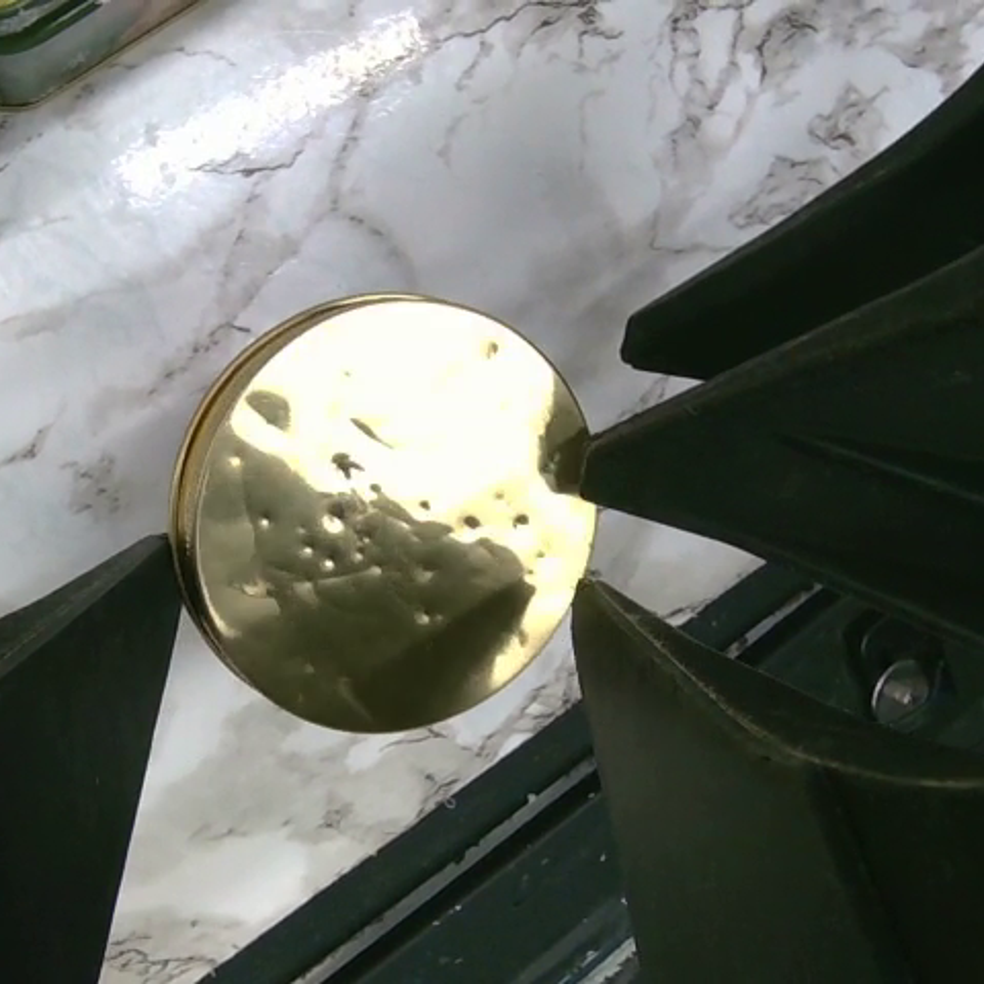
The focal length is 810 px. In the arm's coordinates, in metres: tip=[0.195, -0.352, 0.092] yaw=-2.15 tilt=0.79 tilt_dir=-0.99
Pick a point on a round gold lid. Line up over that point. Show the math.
Round gold lid: pixel (382, 548)
Where the gripper would land: (368, 603)
Gap right in the image ~ 0.002 m
Gap up in the image ~ 0.011 m
Image right, in the arm's axes = (cos(yaw), sin(yaw)) = (cos(-2.15), sin(-2.15)) = (-0.547, -0.837)
Image up, in the arm's axes = (-sin(yaw), cos(yaw)) = (0.837, -0.547)
Move = gap right * image right + gap up * image up = 0.002 * (-0.547, -0.837) + 0.011 * (0.837, -0.547) = (0.008, -0.008) m
Goal = tip + move = (0.195, -0.352) + (0.008, -0.008) = (0.203, -0.360) m
Length of the move = sqrt(0.008**2 + (-0.008)**2) = 0.011 m
Already lined up (within 0.02 m)? 0.011 < 0.02, so yes
